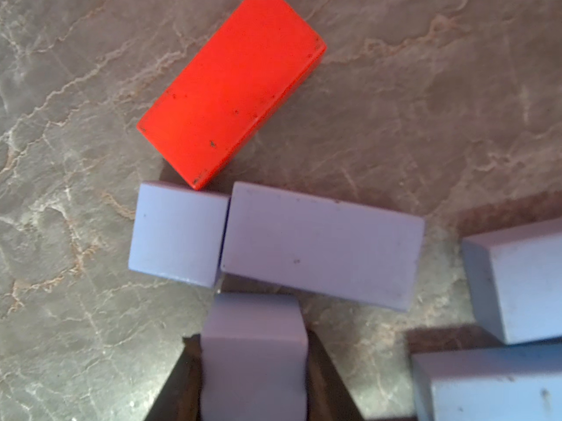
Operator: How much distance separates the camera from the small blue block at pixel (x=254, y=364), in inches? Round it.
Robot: I'd say 3 inches.
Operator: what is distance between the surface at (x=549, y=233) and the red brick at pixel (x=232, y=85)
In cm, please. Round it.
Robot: Approximately 11 centimetres.
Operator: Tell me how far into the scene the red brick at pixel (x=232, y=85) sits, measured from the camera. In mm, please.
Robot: Looks like 91 millimetres.
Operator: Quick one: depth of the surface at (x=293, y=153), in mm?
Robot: 107 millimetres or so.
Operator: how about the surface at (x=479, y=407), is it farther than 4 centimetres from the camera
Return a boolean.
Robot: true
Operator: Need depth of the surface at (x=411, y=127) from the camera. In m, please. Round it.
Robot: It's 0.11 metres away.
